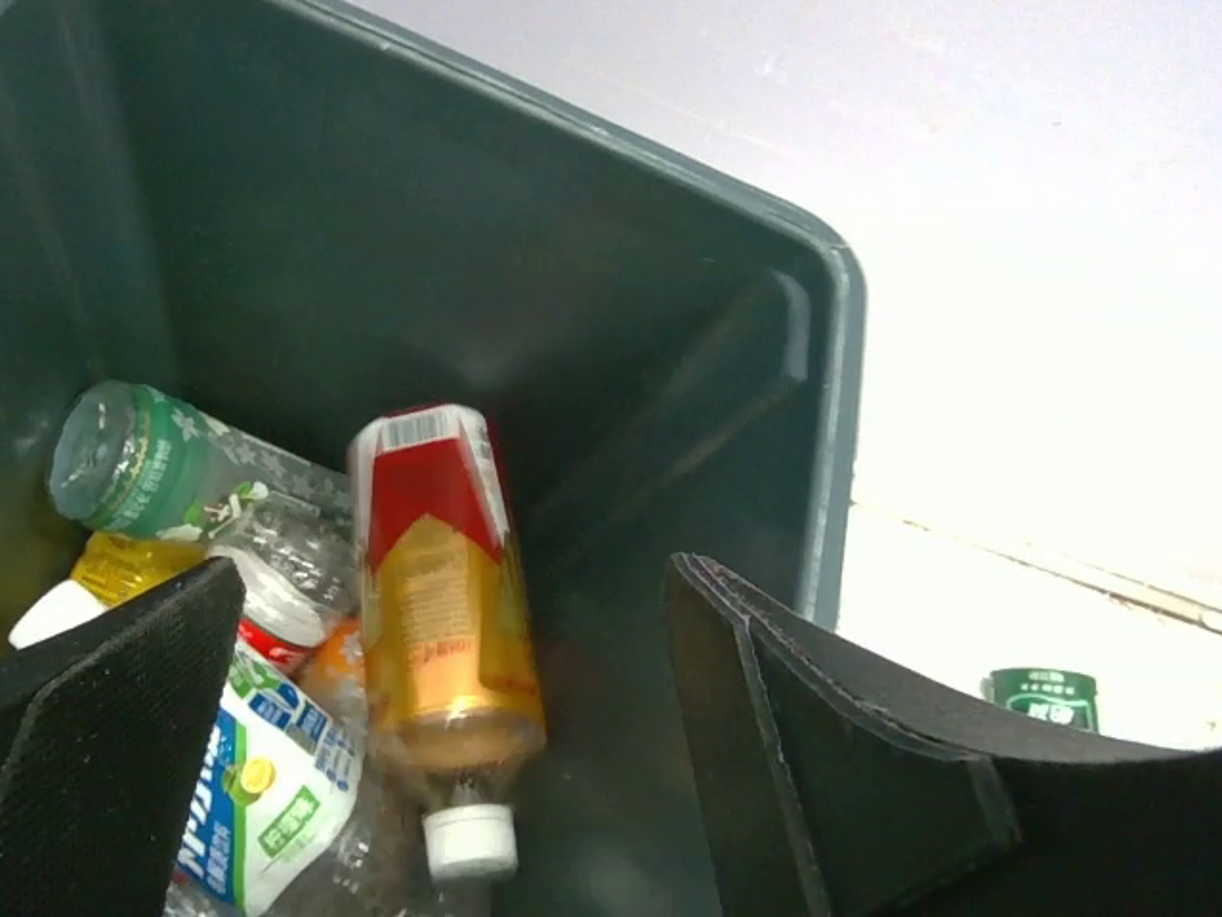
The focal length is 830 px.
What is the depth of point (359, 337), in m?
0.35
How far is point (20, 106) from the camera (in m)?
0.24
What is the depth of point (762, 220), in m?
0.24
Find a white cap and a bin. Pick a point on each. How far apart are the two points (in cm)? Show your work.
White cap: pixel (468, 831), depth: about 30.1 cm
Bin: pixel (216, 199), depth: about 30.1 cm
Difference in the image plane: about 24.8 cm
Depth difference = 30.1 - 30.1 = 0.0 cm
Total distance = sqrt(difference in the image plane^2 + depth difference^2) = sqrt(24.8^2 + 0.0^2) = 24.8 cm
